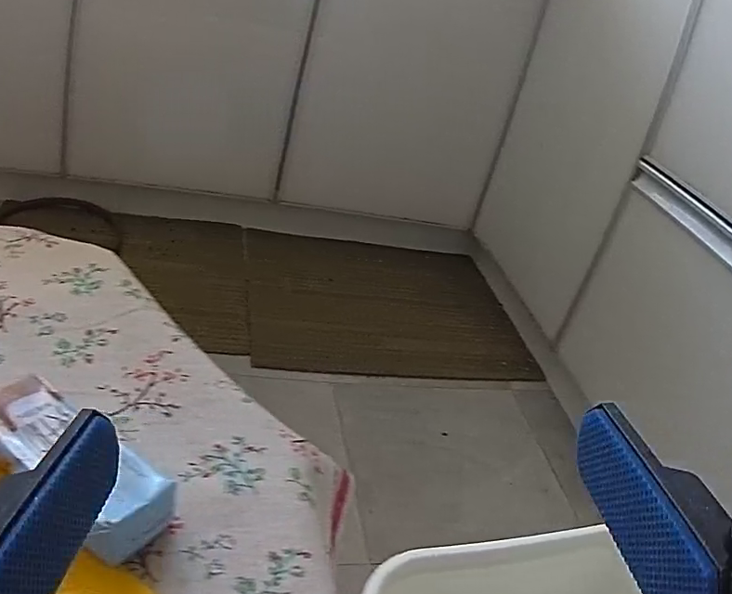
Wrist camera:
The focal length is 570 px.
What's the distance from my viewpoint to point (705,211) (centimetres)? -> 57.0 centimeters.
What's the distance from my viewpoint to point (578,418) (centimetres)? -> 82.7 centimeters.
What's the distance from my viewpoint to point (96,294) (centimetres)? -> 42.3 centimeters.
